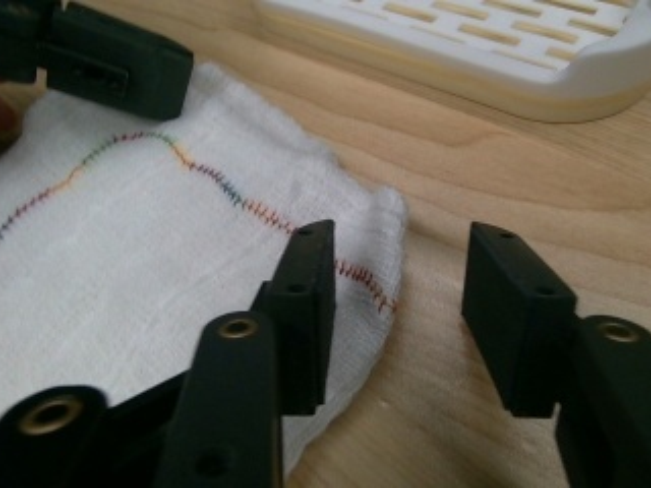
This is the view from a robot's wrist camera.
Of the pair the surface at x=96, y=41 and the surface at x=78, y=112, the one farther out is the surface at x=78, y=112.
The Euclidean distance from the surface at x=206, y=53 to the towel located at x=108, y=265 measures 0.111 m.
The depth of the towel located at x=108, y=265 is 0.124 m.
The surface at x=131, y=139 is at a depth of 0.154 m.
